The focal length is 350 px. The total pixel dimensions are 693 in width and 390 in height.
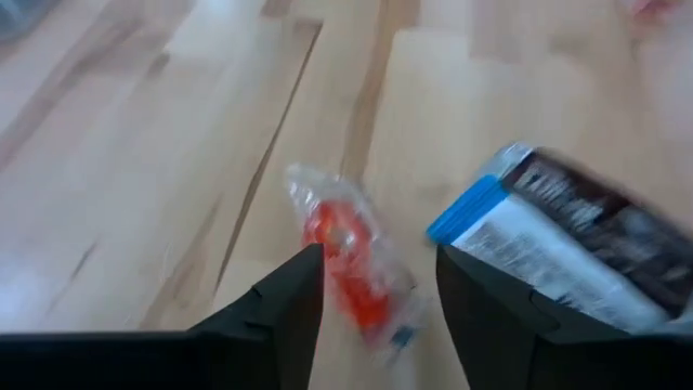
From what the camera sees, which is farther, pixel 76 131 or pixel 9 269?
pixel 76 131

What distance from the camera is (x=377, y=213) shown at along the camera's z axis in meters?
0.142

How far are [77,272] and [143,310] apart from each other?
33 millimetres

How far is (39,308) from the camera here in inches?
4.92

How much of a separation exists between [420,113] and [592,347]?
138 mm

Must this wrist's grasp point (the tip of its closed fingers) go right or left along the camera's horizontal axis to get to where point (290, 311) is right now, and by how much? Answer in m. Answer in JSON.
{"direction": "left", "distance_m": 0.021}

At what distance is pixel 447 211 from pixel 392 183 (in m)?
0.027

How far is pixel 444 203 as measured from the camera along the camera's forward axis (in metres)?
0.144

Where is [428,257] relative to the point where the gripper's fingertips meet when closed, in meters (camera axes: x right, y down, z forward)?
(0.019, 0.003, 0.023)

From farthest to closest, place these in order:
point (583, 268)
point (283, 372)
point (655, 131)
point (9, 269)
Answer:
point (655, 131), point (9, 269), point (583, 268), point (283, 372)

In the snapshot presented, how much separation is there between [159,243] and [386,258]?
8.9cm

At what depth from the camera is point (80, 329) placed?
0.396 feet

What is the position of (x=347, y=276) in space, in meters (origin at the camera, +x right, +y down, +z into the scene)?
(-0.001, 0.027, 0.119)

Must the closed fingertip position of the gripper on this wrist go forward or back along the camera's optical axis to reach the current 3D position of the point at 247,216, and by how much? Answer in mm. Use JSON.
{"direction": "forward", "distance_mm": 34}

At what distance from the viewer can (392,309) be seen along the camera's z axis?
0.391 feet

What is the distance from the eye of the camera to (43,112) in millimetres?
178

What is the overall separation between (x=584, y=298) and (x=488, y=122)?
0.296 feet

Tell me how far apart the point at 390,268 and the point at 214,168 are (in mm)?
89

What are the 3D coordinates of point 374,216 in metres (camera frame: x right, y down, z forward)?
(0.010, 0.007, 0.141)

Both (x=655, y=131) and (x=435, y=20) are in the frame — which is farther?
(x=435, y=20)

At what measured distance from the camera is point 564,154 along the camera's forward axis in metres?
0.156

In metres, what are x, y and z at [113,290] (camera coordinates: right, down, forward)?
(-0.087, 0.034, 0.128)

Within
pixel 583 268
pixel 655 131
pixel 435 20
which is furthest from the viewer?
pixel 435 20

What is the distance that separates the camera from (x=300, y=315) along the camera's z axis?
0.243 feet

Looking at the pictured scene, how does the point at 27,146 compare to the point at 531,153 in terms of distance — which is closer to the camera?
the point at 531,153

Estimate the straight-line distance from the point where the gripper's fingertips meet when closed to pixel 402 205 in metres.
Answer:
0.040

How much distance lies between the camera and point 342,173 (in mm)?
153
